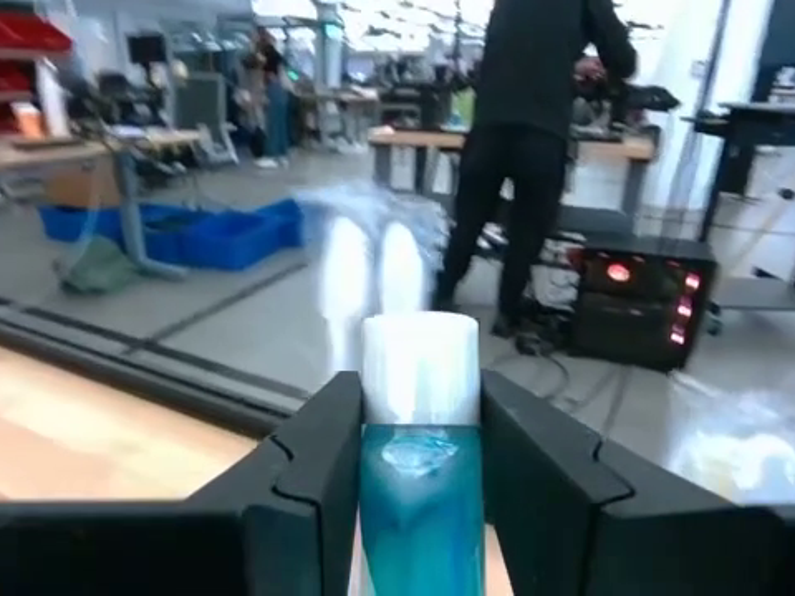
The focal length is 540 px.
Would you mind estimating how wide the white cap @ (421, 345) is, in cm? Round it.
2
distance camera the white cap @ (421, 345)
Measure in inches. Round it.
4
